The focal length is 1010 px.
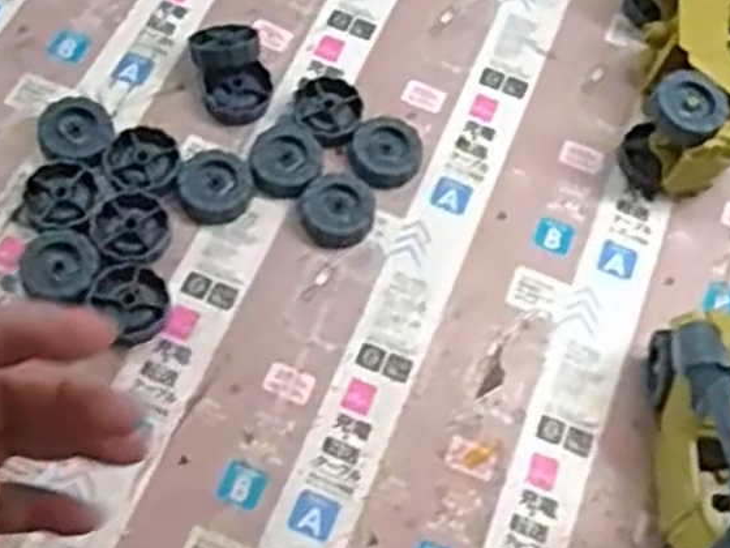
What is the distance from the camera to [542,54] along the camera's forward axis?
606 millimetres

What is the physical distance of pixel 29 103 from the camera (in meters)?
0.555

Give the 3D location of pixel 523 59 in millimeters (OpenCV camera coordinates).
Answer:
(94, -127, 601)

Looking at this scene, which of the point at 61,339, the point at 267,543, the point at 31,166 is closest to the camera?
the point at 61,339

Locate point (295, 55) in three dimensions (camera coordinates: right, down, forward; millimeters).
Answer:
(-40, -125, 583)

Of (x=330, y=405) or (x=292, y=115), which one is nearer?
(x=330, y=405)

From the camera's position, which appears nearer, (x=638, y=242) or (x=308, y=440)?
(x=308, y=440)

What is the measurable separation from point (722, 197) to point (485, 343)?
0.550 feet

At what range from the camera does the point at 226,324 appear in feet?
1.655

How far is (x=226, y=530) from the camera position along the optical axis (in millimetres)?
457

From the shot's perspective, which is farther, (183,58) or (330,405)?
(183,58)

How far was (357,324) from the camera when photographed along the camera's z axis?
509 millimetres

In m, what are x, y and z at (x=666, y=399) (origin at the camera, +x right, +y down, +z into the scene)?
(0.142, 0.059, 0.472)

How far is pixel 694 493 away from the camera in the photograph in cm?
44.5

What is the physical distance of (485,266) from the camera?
0.533 metres

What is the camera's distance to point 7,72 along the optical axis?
0.562 metres

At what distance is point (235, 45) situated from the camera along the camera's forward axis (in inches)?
21.90

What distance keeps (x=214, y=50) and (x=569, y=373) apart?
25.8 centimetres

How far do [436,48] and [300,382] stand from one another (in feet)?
0.731

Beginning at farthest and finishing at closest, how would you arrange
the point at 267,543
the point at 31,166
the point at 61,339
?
the point at 31,166
the point at 267,543
the point at 61,339

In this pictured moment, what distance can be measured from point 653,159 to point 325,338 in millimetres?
211

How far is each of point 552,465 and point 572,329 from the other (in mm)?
75

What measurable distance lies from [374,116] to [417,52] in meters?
0.057
